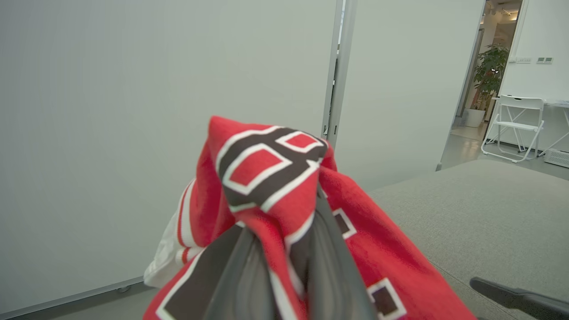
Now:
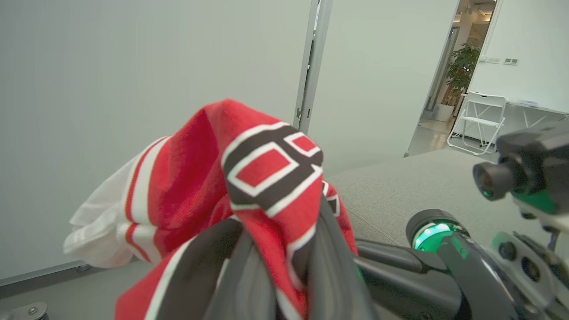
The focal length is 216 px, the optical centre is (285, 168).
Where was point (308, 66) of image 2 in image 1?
[334, 82]
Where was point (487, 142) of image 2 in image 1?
[526, 147]
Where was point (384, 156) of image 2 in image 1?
[415, 169]
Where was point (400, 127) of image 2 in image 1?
[430, 137]
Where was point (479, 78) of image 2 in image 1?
[511, 80]
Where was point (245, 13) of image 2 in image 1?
[271, 39]
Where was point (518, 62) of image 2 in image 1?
[553, 60]
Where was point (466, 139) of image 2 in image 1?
[502, 145]
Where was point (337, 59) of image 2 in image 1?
[362, 74]
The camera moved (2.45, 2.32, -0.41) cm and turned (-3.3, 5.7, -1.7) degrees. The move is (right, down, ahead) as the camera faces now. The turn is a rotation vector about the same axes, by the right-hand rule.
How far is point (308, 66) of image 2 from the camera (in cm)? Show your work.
In image 1: (334, 82)
Lens distortion: small
Without the rotation = (334, 82) rotated by (3.3, -5.7, 1.7) degrees = (315, 70)
Shift in x = 315 - 308 = 7 px, too small to triangulate
Depth by eye ~ 77.1 cm
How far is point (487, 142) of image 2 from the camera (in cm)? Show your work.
In image 1: (526, 147)
Lens distortion: too large to triangulate
Depth by eye ~ 280.2 cm
